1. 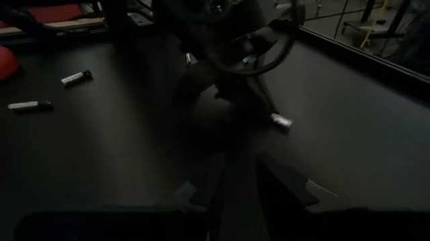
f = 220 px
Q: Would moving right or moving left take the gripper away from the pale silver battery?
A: Left
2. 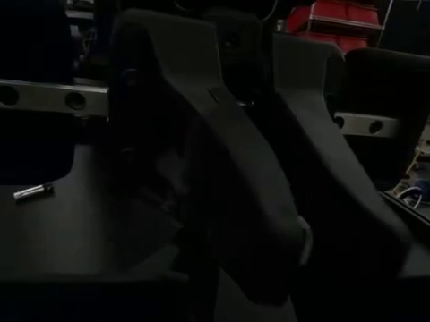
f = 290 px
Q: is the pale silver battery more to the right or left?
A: Left
